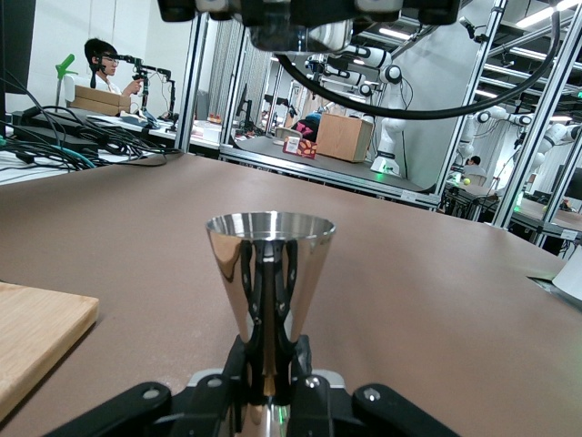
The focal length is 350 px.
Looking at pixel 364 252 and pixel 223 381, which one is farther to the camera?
pixel 364 252

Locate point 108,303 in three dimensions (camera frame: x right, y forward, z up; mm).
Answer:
(-161, 305, -71)

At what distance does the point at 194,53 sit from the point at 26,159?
2.215 ft

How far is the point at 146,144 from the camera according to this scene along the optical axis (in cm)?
116.5

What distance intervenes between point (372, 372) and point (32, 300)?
10.65 inches

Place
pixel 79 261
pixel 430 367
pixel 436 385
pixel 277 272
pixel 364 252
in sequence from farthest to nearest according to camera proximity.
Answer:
1. pixel 364 252
2. pixel 79 261
3. pixel 430 367
4. pixel 436 385
5. pixel 277 272

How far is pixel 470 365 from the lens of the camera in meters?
0.34

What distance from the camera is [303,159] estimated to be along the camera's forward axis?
2.12m

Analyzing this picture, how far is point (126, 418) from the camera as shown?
0.10m

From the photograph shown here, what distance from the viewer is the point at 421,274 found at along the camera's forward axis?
57.8 centimetres

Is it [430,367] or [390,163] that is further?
[390,163]

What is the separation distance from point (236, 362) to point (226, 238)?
5.5 centimetres

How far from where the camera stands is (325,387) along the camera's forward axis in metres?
0.12

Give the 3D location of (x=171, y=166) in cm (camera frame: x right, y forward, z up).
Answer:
(-34.4, 98.6, 15.7)

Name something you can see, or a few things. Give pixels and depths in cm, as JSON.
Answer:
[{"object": "jigger", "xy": [271, 274], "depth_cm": 10.9}]

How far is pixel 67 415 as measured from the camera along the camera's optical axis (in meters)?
0.20

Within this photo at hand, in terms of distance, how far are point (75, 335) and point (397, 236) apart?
2.226 ft

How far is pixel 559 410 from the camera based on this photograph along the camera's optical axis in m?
0.31
